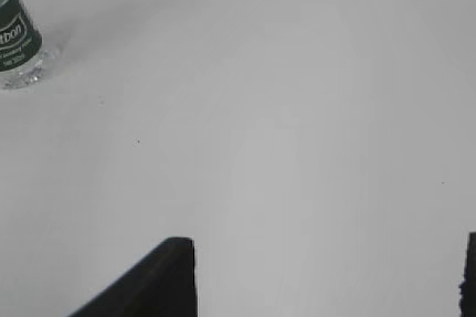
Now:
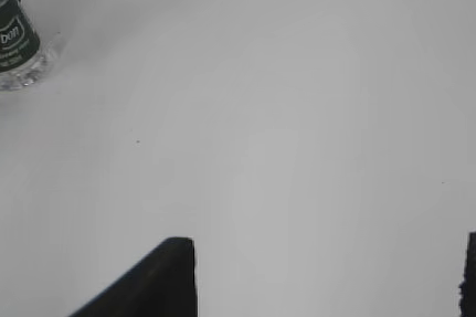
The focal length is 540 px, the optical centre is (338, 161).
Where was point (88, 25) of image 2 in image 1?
[90, 25]
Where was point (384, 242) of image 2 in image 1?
[385, 242]
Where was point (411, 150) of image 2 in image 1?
[412, 150]
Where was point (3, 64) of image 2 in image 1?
[7, 63]
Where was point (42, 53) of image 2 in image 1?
[44, 51]
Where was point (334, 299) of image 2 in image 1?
[334, 299]
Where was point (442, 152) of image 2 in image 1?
[443, 153]
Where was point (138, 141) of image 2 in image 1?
[140, 141]
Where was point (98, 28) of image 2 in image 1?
[100, 27]
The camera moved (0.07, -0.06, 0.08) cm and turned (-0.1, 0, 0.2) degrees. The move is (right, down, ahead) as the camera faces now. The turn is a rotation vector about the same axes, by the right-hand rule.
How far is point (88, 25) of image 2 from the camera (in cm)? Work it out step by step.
Match in image 1: (90, 25)
Lens distortion: small
With the camera's turn undone = (90, 25) rotated by (0.1, 0, -0.2) degrees = (89, 25)
Disparity in x = 89 - 88 = 1 px, too small to triangulate
Depth ≈ 51.9 cm
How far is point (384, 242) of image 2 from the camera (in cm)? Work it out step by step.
Match in image 1: (385, 242)
Lens distortion: small
With the camera's turn undone = (385, 242) rotated by (0.1, 0, -0.2) degrees = (385, 241)
Disparity in x = 385 - 384 = 1 px, too small to triangulate
Depth ≈ 39.0 cm
